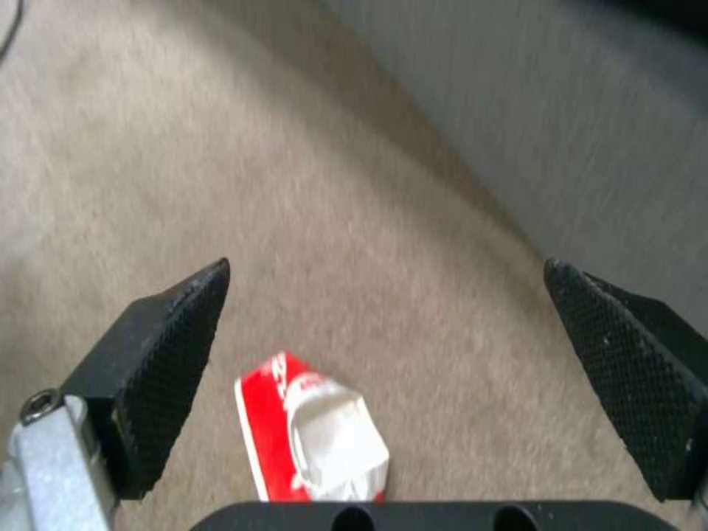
Prompt: Depth of point (248,279) from the viewer in centimeters? Number only.
Response: 36.4

Prompt: Depth of point (70,130) from the viewer in centimeters? Number only.
Response: 47.0

Prompt: Depth of point (518,321) from the viewer in centimeters? Number only.
Response: 32.7

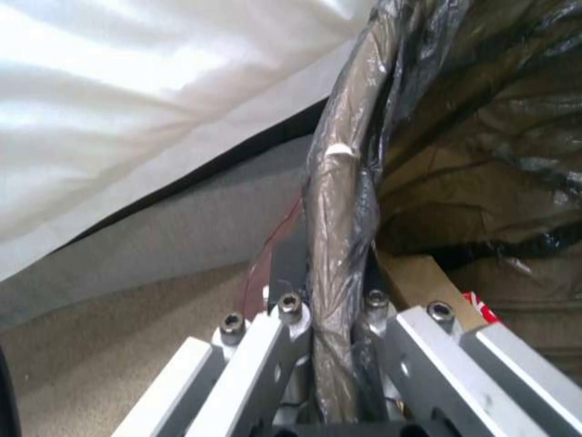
Prompt: Depth of point (60,374) from the viewer in centimeters? Number only.
Response: 48.7

Prompt: Depth of point (197,161) from the viewer in centimeters? Number only.
Response: 35.0

Prompt: Depth of point (428,63) from the viewer in centimeters? Number only.
Response: 13.1

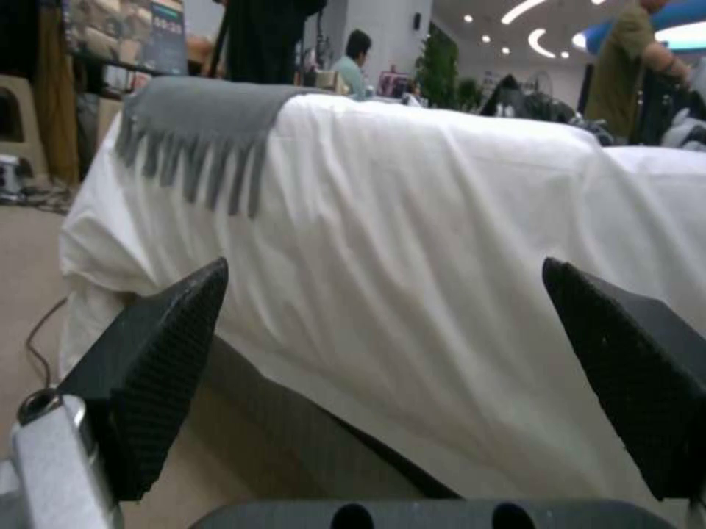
Prompt: Depth of point (400,488) from the viewer in centimeters? Number only.
Response: 47.8

Prompt: Depth of point (397,178) from the viewer in centimeters? Number only.
Response: 37.2

Prompt: Depth of point (287,100) from the viewer in centimeters? Number only.
Response: 49.6

